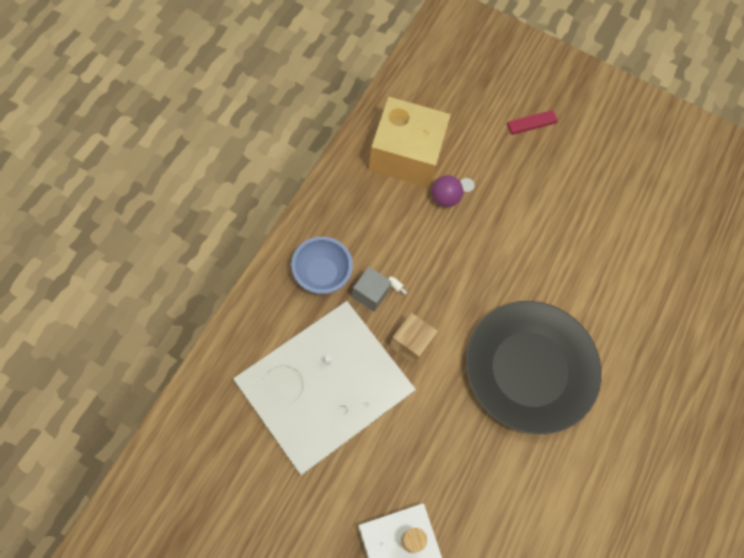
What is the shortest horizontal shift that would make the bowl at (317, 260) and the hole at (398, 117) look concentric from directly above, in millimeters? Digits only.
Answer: 234
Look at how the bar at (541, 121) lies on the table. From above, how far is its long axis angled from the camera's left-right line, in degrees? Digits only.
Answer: 19
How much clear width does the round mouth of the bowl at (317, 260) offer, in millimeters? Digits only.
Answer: 72
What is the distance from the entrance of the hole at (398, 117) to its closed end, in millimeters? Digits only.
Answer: 19
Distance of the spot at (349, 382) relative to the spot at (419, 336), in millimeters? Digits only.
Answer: 108
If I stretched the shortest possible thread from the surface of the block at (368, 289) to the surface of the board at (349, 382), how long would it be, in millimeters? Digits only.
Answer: 11
